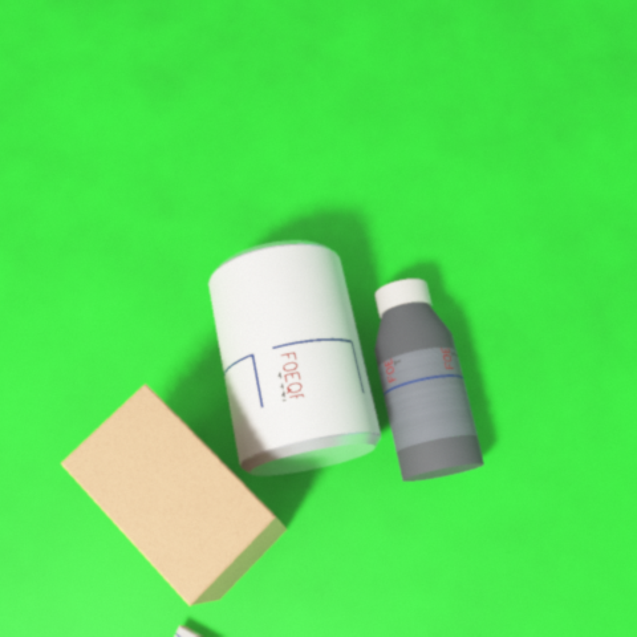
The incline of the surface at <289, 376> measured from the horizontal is 5 deg.
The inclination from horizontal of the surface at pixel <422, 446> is 29 deg.
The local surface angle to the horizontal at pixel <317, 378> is 16 deg.
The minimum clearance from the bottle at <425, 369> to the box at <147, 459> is 66mm.
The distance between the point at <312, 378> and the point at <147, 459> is 87mm.
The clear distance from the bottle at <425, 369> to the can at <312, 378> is 10mm.
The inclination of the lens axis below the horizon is 72 deg.
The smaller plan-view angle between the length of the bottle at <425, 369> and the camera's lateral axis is 80 deg.
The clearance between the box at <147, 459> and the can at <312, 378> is 5mm.
